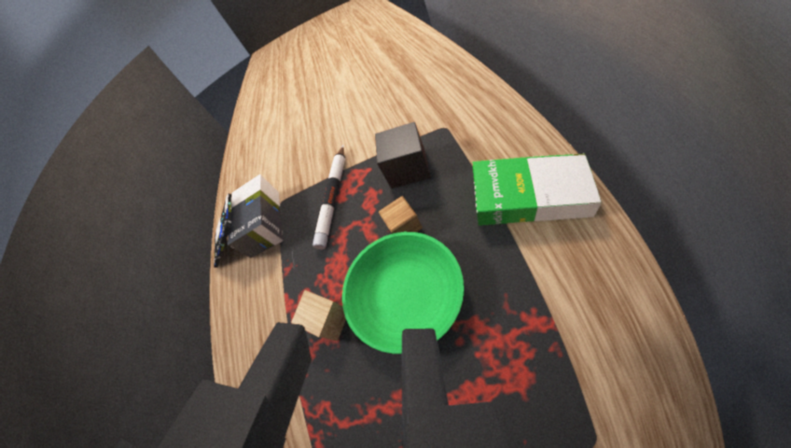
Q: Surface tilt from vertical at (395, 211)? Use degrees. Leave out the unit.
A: 90
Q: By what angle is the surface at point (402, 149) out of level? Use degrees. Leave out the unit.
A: 1
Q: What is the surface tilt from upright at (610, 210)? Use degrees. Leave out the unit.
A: 90
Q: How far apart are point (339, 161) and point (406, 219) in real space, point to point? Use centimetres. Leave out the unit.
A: 14
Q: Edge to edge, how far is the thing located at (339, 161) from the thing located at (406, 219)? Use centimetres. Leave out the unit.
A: 7
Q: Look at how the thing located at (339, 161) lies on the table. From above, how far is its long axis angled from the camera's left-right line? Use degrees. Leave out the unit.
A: 85
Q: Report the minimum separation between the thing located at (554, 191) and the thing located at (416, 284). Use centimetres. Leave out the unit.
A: 4
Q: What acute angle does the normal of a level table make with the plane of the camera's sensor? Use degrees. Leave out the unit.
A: 57
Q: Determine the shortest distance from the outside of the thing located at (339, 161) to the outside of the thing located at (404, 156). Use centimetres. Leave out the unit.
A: 6
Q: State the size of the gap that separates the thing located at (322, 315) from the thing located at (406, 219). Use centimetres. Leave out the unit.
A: 8
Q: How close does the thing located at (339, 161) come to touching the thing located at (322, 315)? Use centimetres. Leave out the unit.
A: 6
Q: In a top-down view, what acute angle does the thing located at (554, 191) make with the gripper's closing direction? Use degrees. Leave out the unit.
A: 5
